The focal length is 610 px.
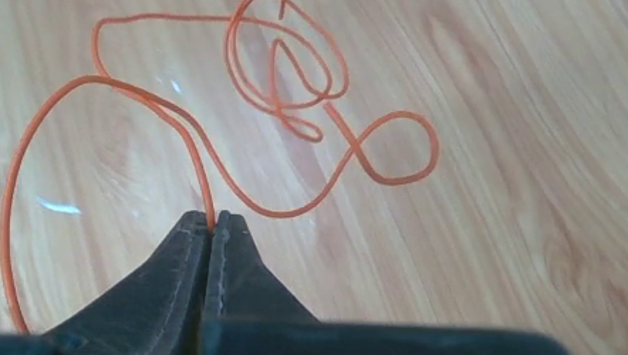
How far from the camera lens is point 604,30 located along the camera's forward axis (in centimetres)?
30.6

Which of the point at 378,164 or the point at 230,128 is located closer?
the point at 378,164

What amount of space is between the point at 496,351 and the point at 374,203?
28.6 cm

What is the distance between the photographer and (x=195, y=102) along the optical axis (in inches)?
13.85

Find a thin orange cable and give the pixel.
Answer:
(341, 128)

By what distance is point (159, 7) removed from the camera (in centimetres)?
36.5

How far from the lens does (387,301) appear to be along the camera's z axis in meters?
0.314

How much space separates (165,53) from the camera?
36.1cm

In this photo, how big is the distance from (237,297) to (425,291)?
23.1 centimetres

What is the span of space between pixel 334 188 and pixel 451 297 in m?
0.078

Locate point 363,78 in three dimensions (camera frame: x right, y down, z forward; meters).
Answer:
(0.025, -0.053, 0.331)

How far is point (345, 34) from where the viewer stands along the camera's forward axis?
0.335 metres

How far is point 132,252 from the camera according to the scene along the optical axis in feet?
1.147

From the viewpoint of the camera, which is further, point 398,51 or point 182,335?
point 398,51

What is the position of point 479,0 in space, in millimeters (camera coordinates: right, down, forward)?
(83, -90, 321)

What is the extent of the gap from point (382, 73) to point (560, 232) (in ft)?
0.377

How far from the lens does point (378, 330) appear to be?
0.036 m
